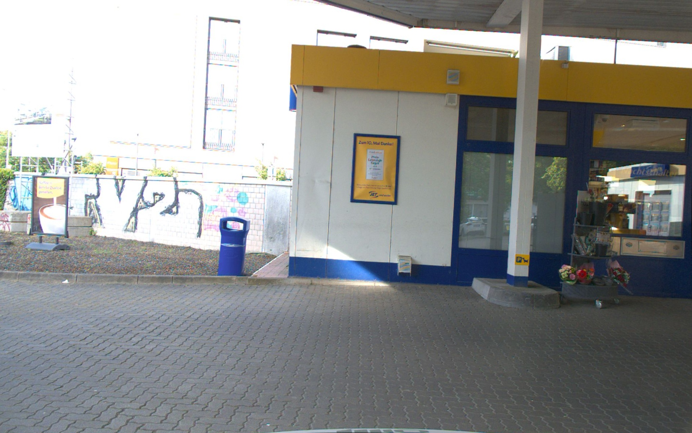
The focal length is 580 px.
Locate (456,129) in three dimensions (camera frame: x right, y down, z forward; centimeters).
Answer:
(166, -126, 924)

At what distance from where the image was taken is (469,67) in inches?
360

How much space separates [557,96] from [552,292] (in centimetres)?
307

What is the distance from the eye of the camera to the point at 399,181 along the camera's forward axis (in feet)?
30.3

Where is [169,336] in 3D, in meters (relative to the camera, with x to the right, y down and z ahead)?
(-1.91, 1.23, 6.12)

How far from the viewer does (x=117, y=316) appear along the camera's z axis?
7.09 meters

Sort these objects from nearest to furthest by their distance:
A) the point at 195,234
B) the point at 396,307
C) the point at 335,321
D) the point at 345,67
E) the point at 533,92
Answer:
the point at 335,321, the point at 396,307, the point at 533,92, the point at 345,67, the point at 195,234

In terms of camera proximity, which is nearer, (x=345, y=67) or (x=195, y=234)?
(x=345, y=67)

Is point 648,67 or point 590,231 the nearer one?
point 590,231

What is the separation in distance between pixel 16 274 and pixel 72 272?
835 millimetres

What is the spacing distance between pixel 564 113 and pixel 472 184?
71.5 inches

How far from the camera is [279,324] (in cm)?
667

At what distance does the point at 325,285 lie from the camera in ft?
29.6

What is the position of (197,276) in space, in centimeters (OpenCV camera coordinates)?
(-245, 96, 923)

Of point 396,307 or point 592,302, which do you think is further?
point 592,302

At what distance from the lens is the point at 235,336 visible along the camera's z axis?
612cm

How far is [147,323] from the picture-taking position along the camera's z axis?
22.0ft

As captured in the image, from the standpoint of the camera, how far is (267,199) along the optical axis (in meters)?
14.1

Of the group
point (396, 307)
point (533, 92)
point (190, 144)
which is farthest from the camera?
point (190, 144)

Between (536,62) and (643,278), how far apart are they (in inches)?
148

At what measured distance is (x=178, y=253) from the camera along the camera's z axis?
13.5 m

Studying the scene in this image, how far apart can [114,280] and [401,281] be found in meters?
4.57

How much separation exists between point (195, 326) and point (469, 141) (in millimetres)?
5078
